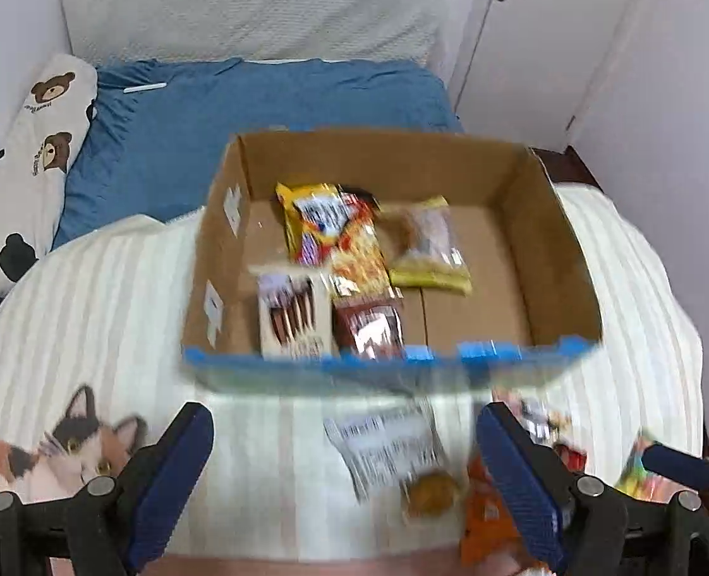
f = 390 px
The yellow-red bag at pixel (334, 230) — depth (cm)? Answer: Roughly 39.9 centimeters from the viewpoint.
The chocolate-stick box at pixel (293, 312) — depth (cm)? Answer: Roughly 33.9 centimeters from the viewpoint.
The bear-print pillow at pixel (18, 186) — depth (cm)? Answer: Roughly 77.2 centimeters from the viewpoint.
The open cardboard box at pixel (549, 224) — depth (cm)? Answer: Roughly 36.3 centimeters from the viewpoint.
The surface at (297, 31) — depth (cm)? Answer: Roughly 135.5 centimeters from the viewpoint.
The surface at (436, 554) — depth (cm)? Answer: Roughly 28.2 centimeters from the viewpoint.
